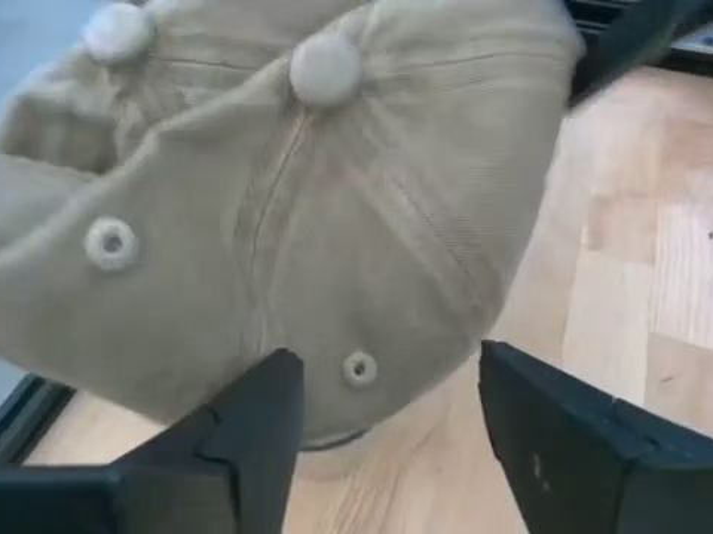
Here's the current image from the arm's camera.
- what sideways move puts the gripper in line with the top button near (327, 67)? Give it in m.
= left by 0.013
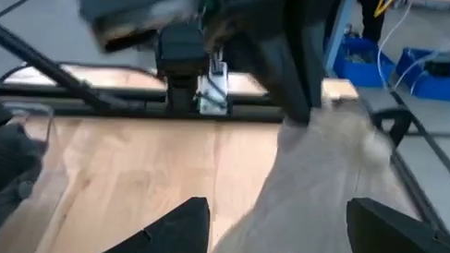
- what sideways move puts the gripper in line with the tan cloth near (322, 185)? Give it in m.
= right by 0.024
